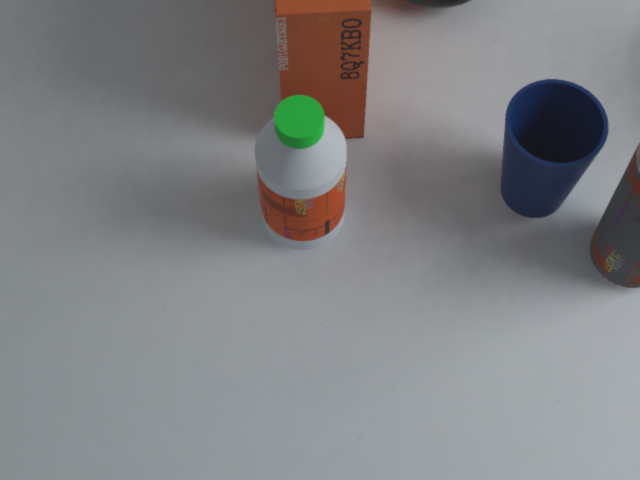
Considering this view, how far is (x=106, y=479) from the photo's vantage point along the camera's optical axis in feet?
2.255

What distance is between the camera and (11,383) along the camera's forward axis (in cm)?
71.5

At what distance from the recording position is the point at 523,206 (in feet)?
2.462

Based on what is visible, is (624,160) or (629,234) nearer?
(629,234)

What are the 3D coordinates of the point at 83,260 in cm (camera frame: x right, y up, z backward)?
(-16.3, -1.4, -75.3)

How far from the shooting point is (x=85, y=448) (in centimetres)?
69.6

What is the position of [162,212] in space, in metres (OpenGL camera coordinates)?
(-0.111, 0.019, -0.768)

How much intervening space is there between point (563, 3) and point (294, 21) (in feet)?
0.908

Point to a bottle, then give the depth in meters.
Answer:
(301, 174), 0.669 meters

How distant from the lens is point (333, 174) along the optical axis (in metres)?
0.678

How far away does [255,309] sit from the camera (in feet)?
2.416

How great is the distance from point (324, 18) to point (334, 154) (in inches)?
3.25

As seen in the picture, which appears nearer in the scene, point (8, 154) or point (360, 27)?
point (360, 27)

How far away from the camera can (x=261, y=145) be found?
0.680m

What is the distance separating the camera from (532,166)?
2.262 ft

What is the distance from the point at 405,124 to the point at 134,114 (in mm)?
199

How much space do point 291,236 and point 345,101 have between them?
10.0 cm

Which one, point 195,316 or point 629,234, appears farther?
point 195,316
